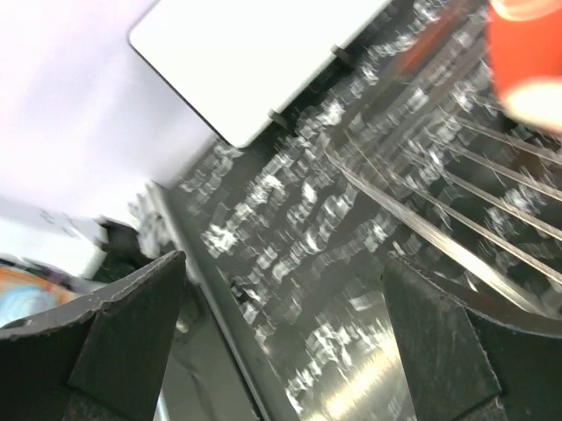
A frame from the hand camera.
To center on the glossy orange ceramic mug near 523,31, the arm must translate right.
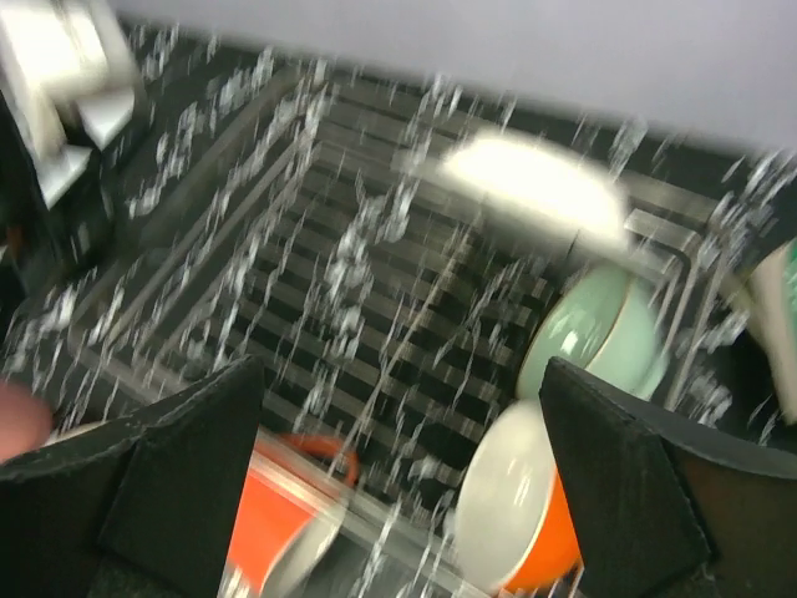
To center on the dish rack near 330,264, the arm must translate left.
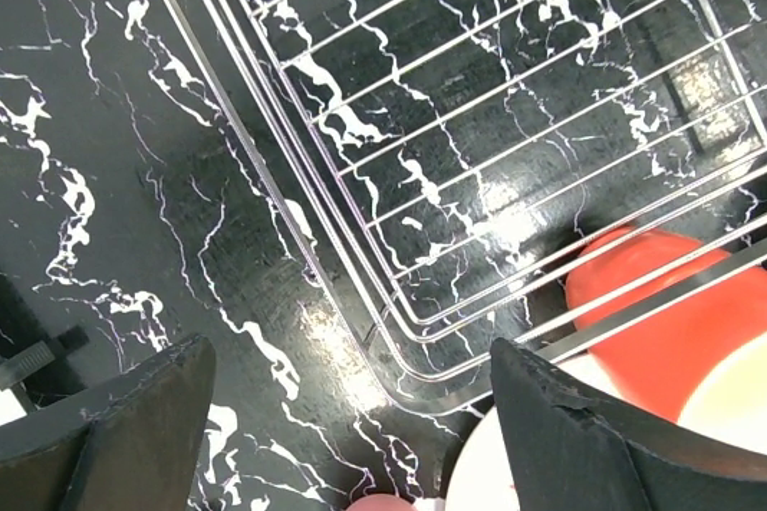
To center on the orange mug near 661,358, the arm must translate right.
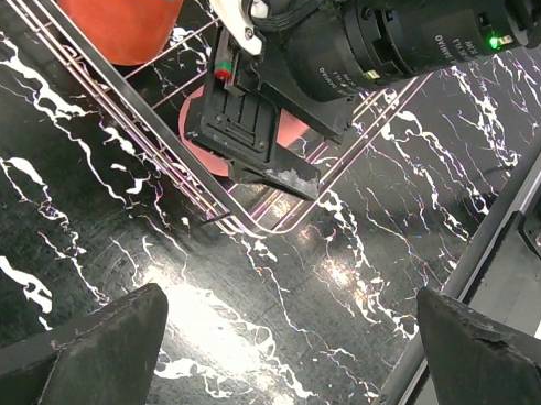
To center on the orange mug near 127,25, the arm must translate left.
